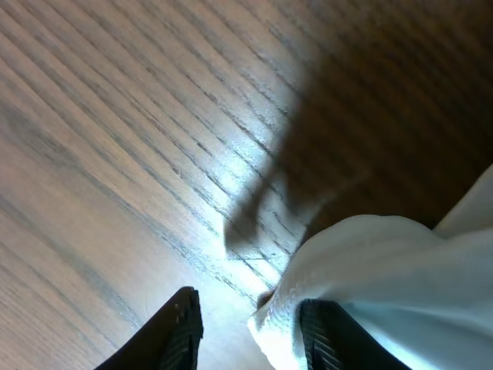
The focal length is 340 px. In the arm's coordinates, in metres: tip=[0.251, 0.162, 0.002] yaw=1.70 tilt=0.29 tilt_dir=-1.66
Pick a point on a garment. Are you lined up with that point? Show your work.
Garment: at (457, 291)
Going straight down, the gripper lands at: (260, 274)
Offset right in the picture ~ 0.055 m
Offset up in the picture ~ 0.009 m (measured in the arm's xy plane; from this camera angle, the point appears below the landing spot)
Picture right, in the arm's axes = (cos(yaw), sin(yaw)) = (cos(1.70), sin(1.70)) = (-0.129, 0.992)
Picture up, in the arm's axes = (-sin(yaw), cos(yaw)) = (-0.992, -0.129)
Move = offset right * picture right + offset up * picture up = 0.055 * (-0.129, 0.992) + 0.009 * (-0.992, -0.129) = (-0.016, 0.053) m
New position = tip + move = (0.251, 0.162) + (-0.016, 0.053) = (0.235, 0.215) m
Length of the move = sqrt((-0.016)**2 + 0.053**2) = 0.055 m
Lined up (within 0.02 m)? 0.055 >= 0.02, so no
